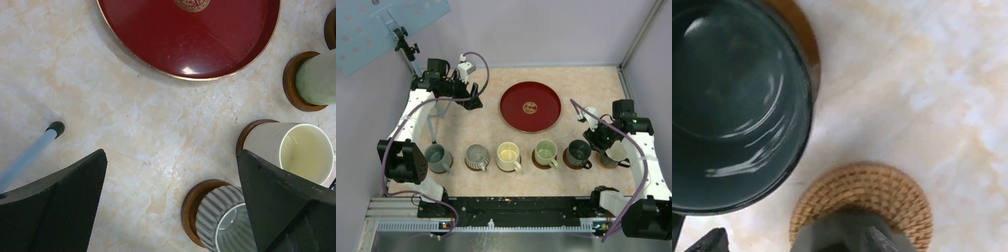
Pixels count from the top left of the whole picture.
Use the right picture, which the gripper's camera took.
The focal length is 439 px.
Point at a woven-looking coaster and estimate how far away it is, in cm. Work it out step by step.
Position in the image: (867, 197)
Edges: (800, 200), (931, 210)
Apparent size = √((931 - 800)² + (210 - 200)²) = 131 px
True size ≈ 9.0 cm
Distance from the camera = focal length · true size / apparent size = 439 · 9.0 / 131 = 30.2 cm
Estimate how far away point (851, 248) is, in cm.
22.5
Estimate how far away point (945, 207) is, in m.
0.30
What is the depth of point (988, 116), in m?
0.28
